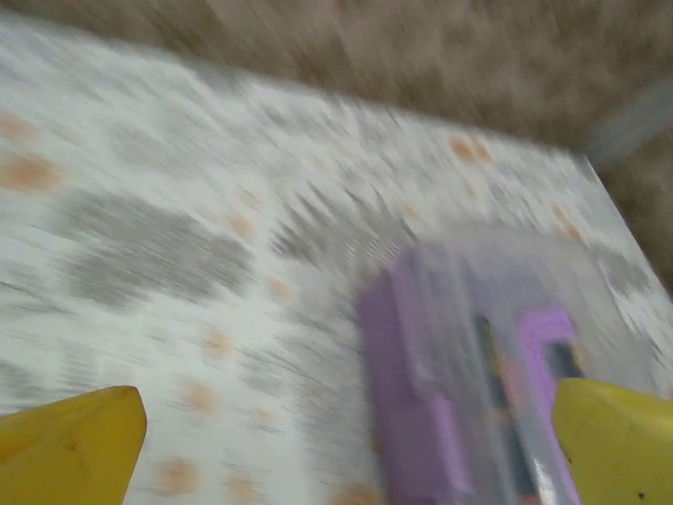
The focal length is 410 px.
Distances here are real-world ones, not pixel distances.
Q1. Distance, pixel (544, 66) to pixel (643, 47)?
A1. 5.9 inches

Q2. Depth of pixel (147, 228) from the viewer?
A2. 11.2 inches

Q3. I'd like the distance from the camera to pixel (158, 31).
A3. 14.6 inches

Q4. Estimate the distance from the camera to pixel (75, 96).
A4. 12.1 inches

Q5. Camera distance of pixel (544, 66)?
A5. 21.3 inches

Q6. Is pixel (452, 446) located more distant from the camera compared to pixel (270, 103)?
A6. no

